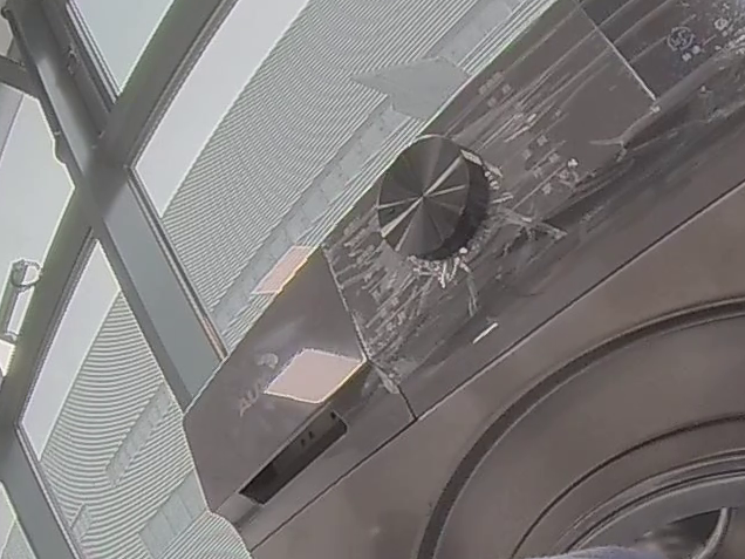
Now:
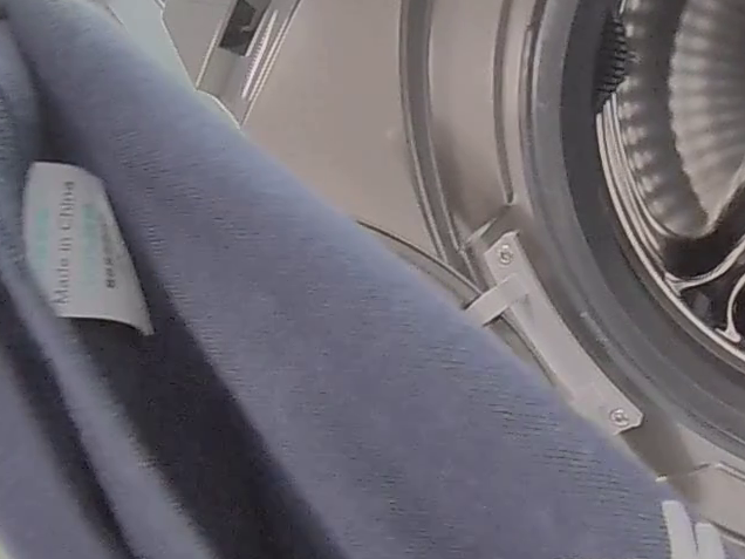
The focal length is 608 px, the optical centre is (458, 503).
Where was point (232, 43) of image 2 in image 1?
[255, 491]
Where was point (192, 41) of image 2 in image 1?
[216, 470]
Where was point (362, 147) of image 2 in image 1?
out of view
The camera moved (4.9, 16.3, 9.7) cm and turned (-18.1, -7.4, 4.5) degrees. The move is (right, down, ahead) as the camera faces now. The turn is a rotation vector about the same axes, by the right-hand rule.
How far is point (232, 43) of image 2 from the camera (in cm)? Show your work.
In image 1: (255, 491)
Lens distortion: too large to triangulate
Depth by eye ~ 32.1 cm
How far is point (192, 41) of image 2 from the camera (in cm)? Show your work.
In image 1: (216, 470)
Lens distortion: too large to triangulate
Depth by eye ~ 33.1 cm
